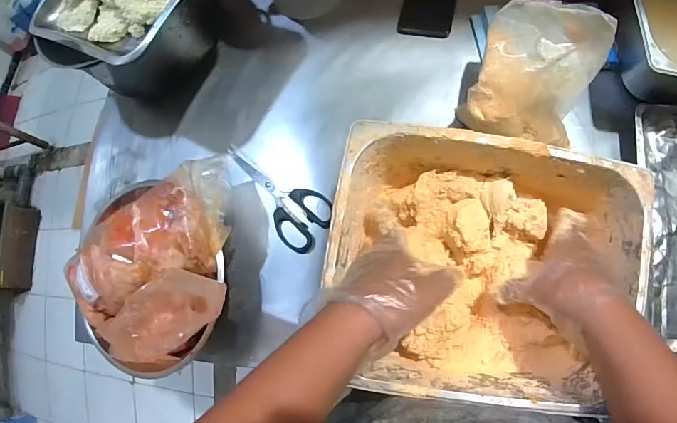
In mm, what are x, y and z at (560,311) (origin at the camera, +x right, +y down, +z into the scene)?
(201, 89, 353)

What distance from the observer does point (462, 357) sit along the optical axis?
455mm

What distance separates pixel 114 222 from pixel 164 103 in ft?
0.80

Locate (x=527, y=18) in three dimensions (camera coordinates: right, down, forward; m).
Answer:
(0.210, -0.242, 0.453)

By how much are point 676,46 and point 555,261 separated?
1.396 ft

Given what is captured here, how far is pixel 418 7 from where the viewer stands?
62.1 centimetres

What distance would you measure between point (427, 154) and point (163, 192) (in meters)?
0.32

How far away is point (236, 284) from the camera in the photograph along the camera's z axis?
1.944ft

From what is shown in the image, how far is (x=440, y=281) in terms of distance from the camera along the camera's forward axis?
38.7 cm

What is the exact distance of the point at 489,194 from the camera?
1.507 feet

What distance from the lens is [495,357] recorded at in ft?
1.52

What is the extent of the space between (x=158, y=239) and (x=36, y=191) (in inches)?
79.76

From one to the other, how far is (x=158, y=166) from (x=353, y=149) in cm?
37.9

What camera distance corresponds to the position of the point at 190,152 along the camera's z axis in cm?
65.3

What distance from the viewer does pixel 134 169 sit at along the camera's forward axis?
0.67 meters

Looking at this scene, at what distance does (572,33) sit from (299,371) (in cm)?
44.8

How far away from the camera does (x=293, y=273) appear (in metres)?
0.57

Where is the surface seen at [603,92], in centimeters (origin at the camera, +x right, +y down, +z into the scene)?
(38.0, -19.5, 54.8)
